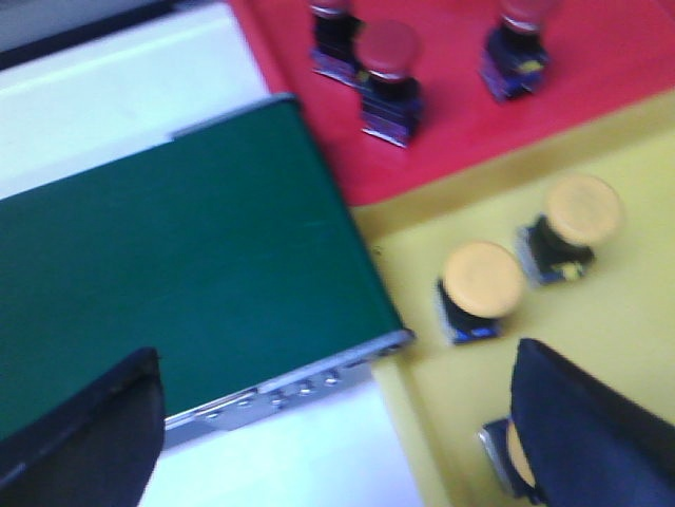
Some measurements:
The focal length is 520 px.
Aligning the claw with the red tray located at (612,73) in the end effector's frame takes 0.196 metres right and 0.051 metres up.
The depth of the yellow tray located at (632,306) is 0.316 metres.
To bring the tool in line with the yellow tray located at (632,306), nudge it right.
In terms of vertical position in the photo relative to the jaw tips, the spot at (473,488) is further down.
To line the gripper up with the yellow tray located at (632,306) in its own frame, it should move 0.175 metres right and 0.077 metres down.
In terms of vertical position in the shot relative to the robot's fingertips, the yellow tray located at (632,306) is further up.
